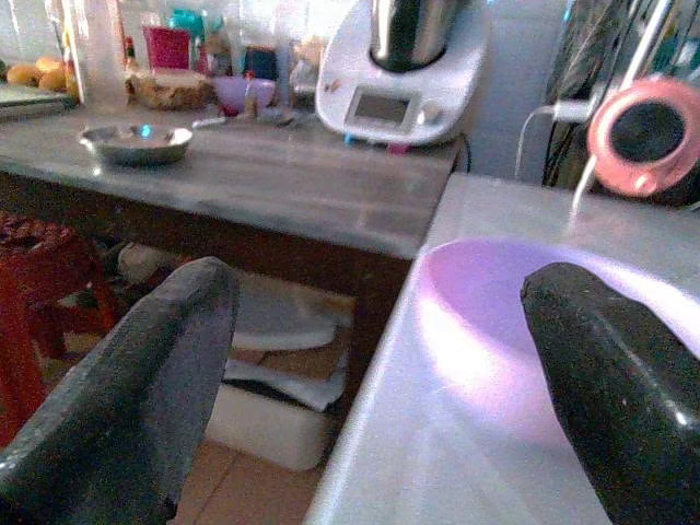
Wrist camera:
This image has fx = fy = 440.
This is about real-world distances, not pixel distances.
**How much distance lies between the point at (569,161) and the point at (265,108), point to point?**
Estimated: 23.9in.

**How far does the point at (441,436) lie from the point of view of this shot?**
Estimated at 7.5in.

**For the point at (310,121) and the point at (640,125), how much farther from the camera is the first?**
by 12.6in

